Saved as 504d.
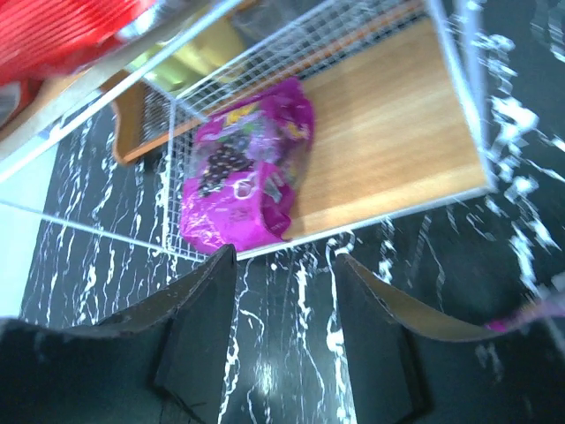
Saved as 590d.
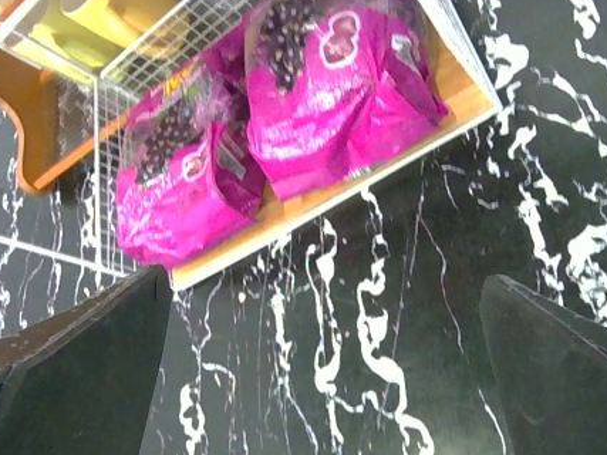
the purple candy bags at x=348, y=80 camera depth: 33 cm
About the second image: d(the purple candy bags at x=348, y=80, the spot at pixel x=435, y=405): 20 cm
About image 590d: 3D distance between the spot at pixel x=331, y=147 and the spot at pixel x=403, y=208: 7 cm
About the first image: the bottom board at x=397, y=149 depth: 32 cm
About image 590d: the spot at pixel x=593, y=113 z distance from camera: 32 cm
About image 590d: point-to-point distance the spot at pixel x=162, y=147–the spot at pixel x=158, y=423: 22 cm
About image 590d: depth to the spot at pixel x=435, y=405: 32 cm
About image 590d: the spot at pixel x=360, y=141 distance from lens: 35 cm
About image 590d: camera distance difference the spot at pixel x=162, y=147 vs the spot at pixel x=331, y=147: 8 cm
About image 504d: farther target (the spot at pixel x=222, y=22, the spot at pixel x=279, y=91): the spot at pixel x=222, y=22
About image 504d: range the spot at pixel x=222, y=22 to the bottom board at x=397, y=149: 28 cm
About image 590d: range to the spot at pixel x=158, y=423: 45 cm
